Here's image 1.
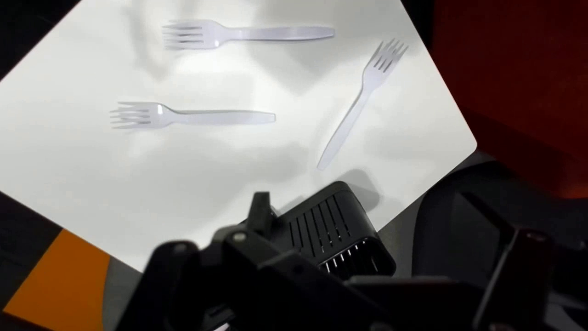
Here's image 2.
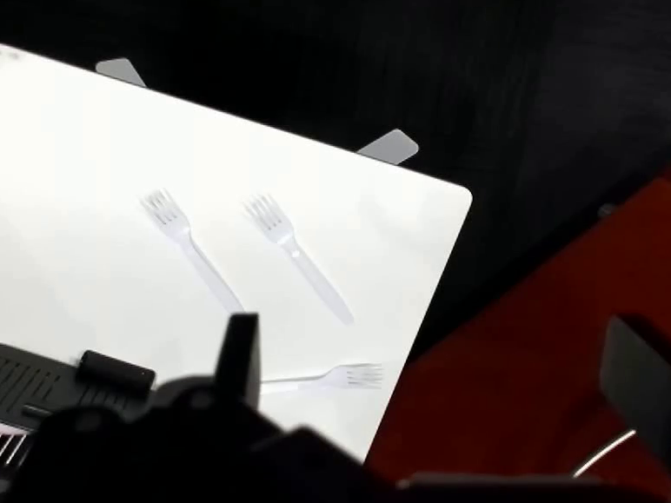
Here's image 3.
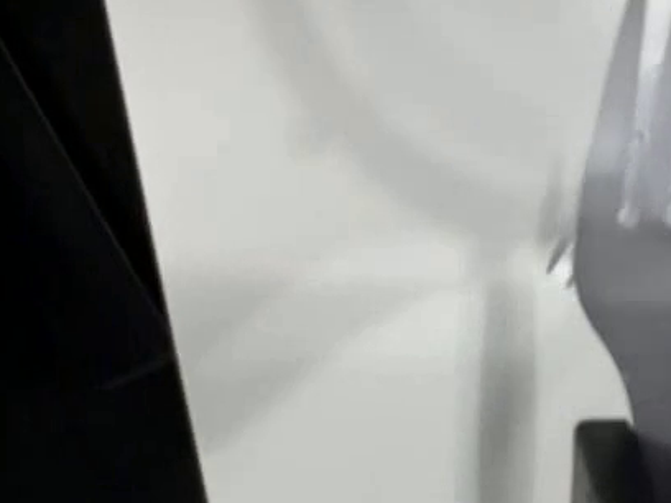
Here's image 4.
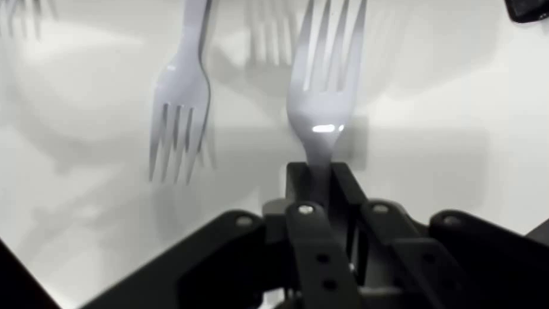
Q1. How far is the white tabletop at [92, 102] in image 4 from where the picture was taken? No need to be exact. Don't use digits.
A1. Nineteen centimetres

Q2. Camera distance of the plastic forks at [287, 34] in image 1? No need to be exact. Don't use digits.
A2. Thirty-three centimetres

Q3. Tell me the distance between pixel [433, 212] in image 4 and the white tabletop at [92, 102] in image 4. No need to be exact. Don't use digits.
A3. Eighteen centimetres

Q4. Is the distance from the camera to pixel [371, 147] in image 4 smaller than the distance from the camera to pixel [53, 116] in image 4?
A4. Nope

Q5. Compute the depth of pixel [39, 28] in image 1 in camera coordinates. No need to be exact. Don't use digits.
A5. Eighty-nine centimetres

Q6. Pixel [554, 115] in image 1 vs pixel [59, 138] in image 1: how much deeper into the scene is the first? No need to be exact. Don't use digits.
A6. Thirteen centimetres

